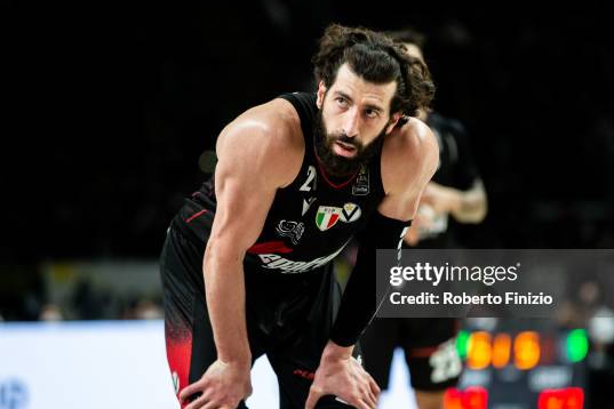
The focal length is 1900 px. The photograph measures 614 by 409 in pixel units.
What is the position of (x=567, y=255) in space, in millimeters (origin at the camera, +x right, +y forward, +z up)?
(2613, 19038, -510)

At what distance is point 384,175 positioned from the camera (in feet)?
18.9

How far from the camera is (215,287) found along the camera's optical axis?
5.49 m

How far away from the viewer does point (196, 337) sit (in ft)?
19.8

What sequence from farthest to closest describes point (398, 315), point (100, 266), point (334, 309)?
1. point (100, 266)
2. point (398, 315)
3. point (334, 309)

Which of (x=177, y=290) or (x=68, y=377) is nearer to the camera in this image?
(x=177, y=290)

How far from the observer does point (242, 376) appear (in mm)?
5657

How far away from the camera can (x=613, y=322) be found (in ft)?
52.0

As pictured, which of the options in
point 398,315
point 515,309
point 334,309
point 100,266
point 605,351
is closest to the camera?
point 334,309

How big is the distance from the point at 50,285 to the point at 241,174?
16764 millimetres

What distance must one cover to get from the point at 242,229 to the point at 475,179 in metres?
4.21

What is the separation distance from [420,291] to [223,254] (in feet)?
12.0

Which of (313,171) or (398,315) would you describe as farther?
(398,315)

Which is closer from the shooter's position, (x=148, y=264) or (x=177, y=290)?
(x=177, y=290)

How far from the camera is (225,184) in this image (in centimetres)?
540

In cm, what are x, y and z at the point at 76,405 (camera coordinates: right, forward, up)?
(-150, 1235, -130)

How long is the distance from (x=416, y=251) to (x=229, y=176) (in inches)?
146

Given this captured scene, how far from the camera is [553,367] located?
12.7 meters

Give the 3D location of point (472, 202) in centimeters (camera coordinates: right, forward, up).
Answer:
(81, 928, 1)

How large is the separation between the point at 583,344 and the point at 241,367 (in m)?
7.66

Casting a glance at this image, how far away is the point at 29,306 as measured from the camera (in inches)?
733

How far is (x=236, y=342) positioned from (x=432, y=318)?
144 inches

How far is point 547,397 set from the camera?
12.7 metres
